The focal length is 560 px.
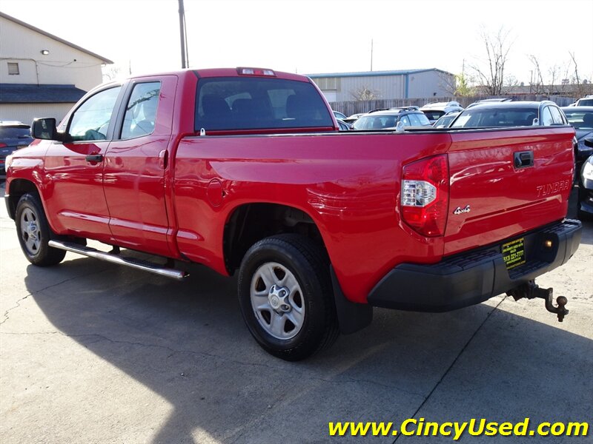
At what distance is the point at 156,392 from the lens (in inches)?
136

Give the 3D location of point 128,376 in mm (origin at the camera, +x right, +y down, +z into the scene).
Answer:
(-1115, 1027, 3693)

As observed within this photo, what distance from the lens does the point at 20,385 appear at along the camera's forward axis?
143 inches

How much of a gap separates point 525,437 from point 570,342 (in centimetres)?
133

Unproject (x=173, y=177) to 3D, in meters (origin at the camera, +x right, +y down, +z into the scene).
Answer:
(-0.93, -0.33, 4.20)

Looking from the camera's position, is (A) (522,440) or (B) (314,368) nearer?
(A) (522,440)

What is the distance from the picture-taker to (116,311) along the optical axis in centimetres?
494

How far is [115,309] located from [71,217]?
114cm

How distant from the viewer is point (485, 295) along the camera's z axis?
3.14 meters

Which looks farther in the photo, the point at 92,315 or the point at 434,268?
the point at 92,315

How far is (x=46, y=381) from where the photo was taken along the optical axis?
3.69 meters

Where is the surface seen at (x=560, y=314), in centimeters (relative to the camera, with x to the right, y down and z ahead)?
(178, 63, 376)

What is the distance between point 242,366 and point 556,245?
2.24 metres

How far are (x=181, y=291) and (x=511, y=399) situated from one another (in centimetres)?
326

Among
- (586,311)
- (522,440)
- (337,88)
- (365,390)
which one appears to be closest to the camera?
(522,440)

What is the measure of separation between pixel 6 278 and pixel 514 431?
531 centimetres

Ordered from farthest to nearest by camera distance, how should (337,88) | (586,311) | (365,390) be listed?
(337,88), (586,311), (365,390)

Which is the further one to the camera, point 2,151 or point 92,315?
point 2,151

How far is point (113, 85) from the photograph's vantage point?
5.10 m

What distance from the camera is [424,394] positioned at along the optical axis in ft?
10.9

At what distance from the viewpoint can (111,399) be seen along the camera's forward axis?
11.2ft

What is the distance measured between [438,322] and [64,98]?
3667 centimetres

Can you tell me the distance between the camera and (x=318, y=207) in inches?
130
